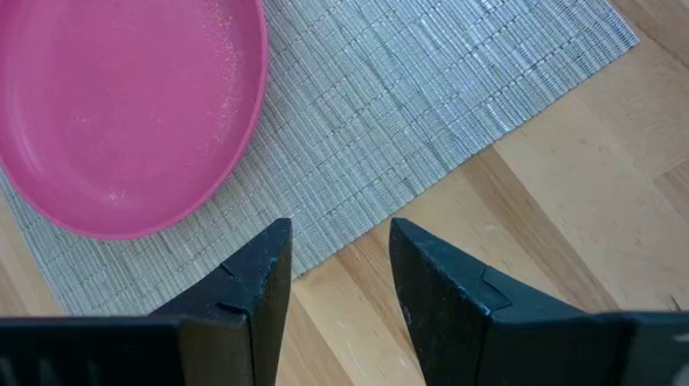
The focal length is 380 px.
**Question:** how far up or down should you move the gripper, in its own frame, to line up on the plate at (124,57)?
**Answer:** Up by 0.041 m

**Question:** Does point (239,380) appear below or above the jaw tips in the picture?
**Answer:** Below

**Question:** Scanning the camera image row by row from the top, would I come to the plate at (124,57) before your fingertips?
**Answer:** Yes

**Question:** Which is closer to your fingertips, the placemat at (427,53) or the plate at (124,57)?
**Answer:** The placemat

